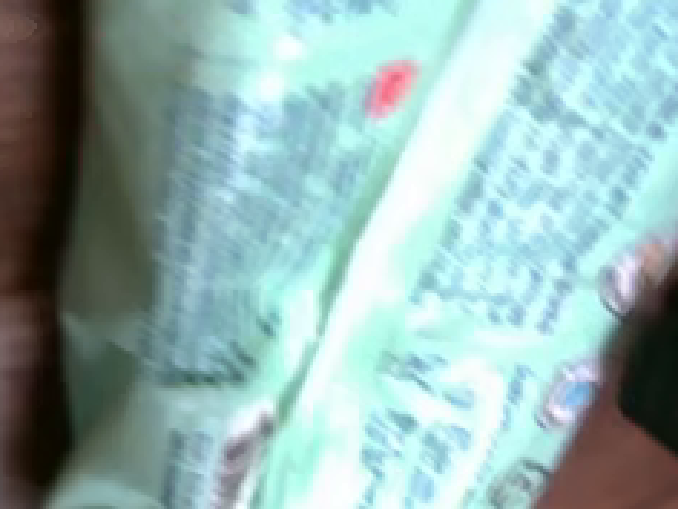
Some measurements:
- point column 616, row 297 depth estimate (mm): 116
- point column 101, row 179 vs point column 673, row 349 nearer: point column 101, row 179
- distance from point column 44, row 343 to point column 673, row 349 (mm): 74
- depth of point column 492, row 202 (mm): 99
